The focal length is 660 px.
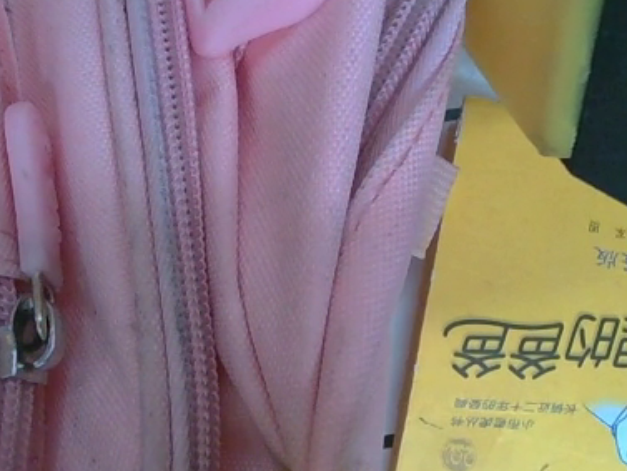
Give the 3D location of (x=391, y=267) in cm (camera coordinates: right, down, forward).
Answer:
(1.0, 0.4, 8.5)

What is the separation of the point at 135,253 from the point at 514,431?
0.448 ft

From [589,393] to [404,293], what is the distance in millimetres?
60

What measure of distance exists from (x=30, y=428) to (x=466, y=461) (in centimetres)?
12.9

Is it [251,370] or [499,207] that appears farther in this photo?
[499,207]

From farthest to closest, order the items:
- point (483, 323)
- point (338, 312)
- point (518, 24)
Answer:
point (483, 323), point (518, 24), point (338, 312)

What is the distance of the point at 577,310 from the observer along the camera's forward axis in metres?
0.192

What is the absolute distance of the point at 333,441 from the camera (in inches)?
3.16

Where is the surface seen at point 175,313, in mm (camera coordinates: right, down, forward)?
(-19, 11, 89)

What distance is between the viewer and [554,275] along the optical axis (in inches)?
7.61

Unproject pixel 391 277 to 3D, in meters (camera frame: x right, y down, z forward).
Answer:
(0.010, 0.005, 0.085)

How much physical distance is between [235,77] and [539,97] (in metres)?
0.049

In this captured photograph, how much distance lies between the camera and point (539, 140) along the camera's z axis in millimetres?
110

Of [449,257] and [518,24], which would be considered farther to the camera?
[449,257]

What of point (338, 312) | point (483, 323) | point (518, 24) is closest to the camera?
point (338, 312)

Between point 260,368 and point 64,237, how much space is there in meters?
0.035

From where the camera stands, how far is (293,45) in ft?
0.302

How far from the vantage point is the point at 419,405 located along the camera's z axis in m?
0.185

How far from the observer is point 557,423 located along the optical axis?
186 mm

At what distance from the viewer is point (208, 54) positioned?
94 millimetres

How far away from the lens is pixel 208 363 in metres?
0.091

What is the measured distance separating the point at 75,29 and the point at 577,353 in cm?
15.9

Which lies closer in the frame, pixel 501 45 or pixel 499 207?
pixel 501 45
